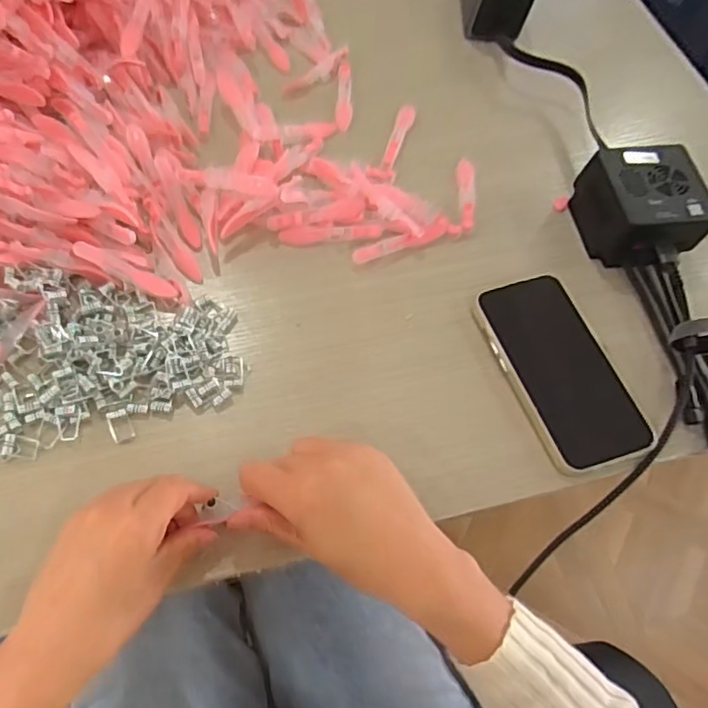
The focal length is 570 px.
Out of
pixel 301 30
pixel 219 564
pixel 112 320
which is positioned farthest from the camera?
pixel 301 30

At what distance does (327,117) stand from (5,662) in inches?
19.01

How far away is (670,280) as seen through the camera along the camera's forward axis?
0.467 meters

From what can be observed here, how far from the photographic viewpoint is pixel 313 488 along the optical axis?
0.306 m

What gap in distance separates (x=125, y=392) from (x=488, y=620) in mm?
256

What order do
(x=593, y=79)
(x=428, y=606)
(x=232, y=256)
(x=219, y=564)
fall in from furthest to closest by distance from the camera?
(x=593, y=79) > (x=232, y=256) > (x=219, y=564) > (x=428, y=606)

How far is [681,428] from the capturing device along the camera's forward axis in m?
0.432

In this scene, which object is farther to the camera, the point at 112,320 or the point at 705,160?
the point at 705,160

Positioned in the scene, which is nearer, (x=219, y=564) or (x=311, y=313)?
(x=219, y=564)

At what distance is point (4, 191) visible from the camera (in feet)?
1.268

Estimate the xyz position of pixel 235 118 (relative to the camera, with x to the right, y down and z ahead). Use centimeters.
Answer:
(-10.6, -19.9, 49.6)

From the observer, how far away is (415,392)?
40.2 centimetres

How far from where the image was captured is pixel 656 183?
471mm

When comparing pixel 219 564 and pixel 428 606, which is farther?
pixel 219 564

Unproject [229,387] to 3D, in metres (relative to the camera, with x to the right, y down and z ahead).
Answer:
(-0.087, 0.024, 0.378)

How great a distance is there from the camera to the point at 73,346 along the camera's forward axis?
361 mm

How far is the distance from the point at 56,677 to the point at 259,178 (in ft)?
1.160

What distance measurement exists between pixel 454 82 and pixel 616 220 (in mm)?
222

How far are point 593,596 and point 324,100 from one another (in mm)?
1046

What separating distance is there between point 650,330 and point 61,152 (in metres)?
0.460

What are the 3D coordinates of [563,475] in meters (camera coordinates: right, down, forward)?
(0.134, 0.083, 0.394)

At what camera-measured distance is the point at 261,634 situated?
39.9cm

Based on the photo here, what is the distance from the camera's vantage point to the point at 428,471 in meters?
0.370
